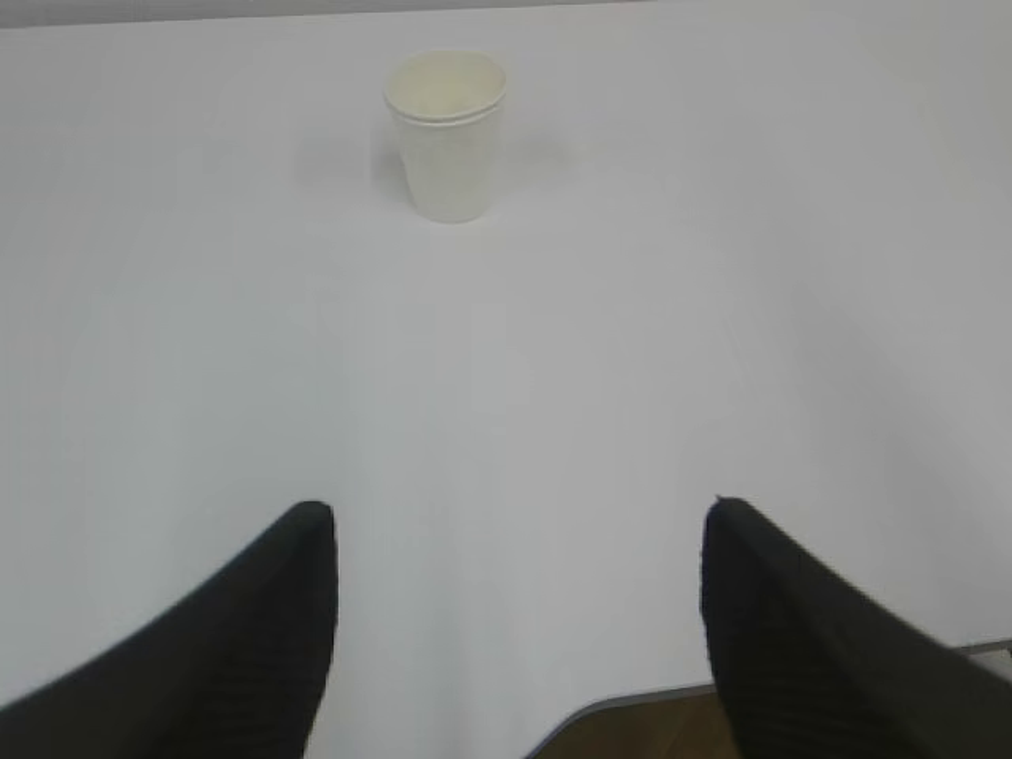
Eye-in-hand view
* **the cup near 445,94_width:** 0.058 meters
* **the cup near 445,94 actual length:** 0.104 meters
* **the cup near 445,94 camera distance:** 0.494 meters
